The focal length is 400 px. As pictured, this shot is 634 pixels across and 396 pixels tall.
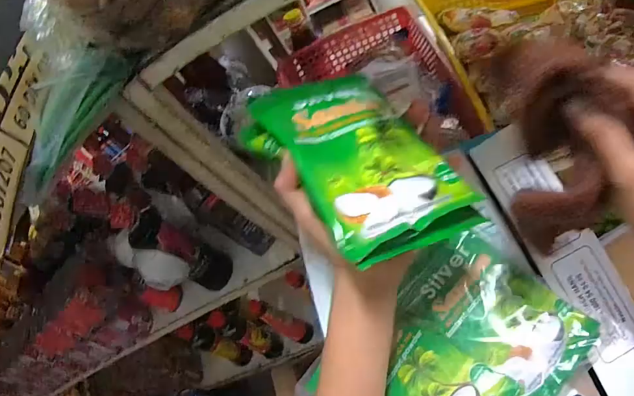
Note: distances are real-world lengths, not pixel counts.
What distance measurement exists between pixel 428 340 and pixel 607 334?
6.16 inches

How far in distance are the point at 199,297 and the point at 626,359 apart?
0.63 meters

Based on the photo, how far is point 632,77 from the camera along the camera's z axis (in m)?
0.17

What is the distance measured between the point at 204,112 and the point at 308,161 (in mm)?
450

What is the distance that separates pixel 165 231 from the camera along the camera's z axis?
590mm

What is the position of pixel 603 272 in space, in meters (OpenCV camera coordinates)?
(0.246, 0.061, 0.281)

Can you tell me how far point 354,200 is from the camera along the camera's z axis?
0.23 m

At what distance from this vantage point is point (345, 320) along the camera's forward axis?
0.27 metres

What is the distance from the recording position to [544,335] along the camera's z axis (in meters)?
0.27

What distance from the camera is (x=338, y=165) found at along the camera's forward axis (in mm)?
249

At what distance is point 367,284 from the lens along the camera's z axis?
0.910 feet

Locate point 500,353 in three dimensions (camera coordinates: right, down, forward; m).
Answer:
(0.141, 0.123, 0.274)

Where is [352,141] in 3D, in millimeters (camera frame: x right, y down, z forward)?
(22, -37, 263)

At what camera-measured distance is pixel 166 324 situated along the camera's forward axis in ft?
2.25

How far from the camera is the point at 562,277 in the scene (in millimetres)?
296
